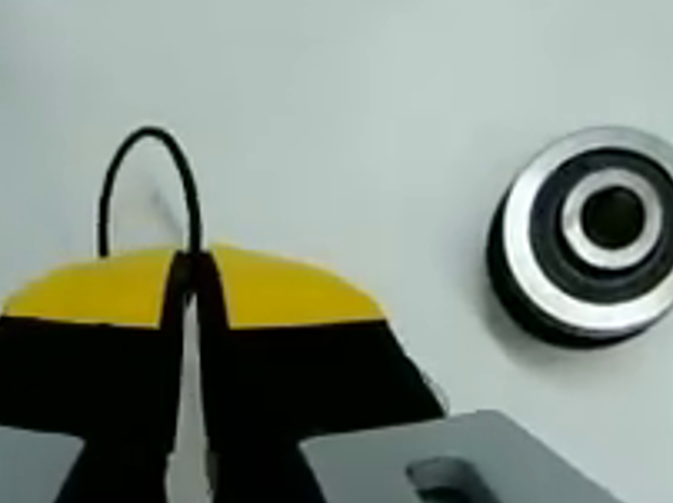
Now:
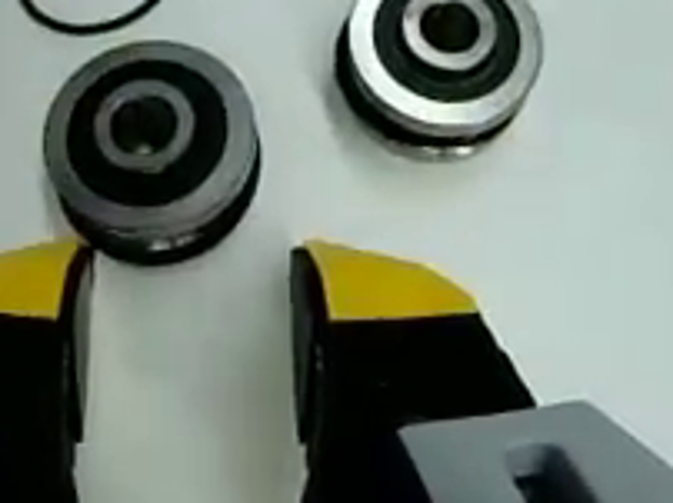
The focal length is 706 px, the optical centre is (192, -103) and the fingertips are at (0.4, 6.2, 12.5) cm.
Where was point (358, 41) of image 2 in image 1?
[513, 262]
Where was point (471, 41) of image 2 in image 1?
[637, 229]
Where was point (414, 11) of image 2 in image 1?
[573, 207]
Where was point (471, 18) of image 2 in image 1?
[634, 201]
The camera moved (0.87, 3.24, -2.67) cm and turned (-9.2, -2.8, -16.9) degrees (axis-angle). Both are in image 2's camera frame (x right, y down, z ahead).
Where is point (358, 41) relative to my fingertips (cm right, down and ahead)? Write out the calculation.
Same point in image 1: (513, 262)
Lens distortion: too large to triangulate
Depth ≈ 13.8 cm
Right of the camera = (x - centre x) * depth / focal length = (358 - 192) * 13.8 / 706 = 3.2 cm
Down from the camera = (y - centre y) * depth / focal length = (41 - (-103)) * 13.8 / 706 = 2.8 cm
From the fingertips = (right, down, depth) - fingertips = (3.2, 2.8, 13.8) - (0.4, 6.2, 12.5) = (2.8, -3.4, 1.3) cm
Would the fingertips close on that exact spot? no
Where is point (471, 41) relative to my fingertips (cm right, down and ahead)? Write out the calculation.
Same point in image 1: (637, 229)
Lens distortion: too large to triangulate
Depth ≈ 13.3 cm
Right of the camera ≈ 5.6 cm
Down from the camera ≈ 2.9 cm
From the fingertips = (right, down, depth) - fingertips = (5.6, 2.9, 13.3) - (0.4, 6.2, 12.5) = (5.2, -3.3, 0.8) cm
Would the fingertips close on that exact spot? no
